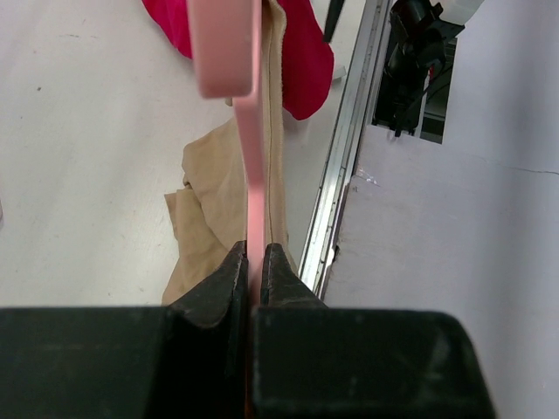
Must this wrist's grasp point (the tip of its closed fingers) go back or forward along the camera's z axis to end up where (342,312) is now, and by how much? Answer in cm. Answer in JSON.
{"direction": "back", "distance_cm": 11.4}

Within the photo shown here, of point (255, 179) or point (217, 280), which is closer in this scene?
point (217, 280)

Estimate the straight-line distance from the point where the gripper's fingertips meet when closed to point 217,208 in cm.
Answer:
34.3

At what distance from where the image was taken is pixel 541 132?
545mm

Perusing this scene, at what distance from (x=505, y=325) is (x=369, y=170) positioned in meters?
0.285

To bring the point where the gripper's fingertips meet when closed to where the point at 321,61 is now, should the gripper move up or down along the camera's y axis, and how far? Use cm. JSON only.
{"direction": "up", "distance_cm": 19.7}

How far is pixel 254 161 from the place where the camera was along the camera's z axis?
4.85 inches

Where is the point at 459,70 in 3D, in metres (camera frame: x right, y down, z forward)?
(0.316, -0.241, 0.574)

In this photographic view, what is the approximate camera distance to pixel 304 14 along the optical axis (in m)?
0.349

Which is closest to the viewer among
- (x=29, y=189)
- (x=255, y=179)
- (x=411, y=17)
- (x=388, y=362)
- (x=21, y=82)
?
(x=388, y=362)

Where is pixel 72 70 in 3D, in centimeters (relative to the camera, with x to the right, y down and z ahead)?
(-33.4, -23.7, 56.4)

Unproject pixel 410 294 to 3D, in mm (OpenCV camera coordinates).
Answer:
(191, 114, 476)

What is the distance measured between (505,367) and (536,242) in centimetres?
18.7

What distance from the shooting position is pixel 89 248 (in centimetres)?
48.9

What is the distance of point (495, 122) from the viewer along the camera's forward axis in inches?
21.66

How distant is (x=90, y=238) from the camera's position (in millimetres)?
492

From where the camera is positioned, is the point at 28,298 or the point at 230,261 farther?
the point at 28,298

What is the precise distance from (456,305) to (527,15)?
531mm

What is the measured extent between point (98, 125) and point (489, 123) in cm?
62.8

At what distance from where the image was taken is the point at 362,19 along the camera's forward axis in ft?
1.956

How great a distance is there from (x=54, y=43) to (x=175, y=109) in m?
0.251

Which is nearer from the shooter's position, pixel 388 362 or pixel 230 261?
pixel 388 362

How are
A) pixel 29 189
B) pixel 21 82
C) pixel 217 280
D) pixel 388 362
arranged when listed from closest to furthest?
pixel 388 362
pixel 217 280
pixel 29 189
pixel 21 82

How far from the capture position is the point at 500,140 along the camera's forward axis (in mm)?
542

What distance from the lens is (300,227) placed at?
0.498 meters

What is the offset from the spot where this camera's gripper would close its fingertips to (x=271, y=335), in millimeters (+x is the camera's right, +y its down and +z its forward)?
(5, -2, -109)

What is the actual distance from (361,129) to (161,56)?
0.355m
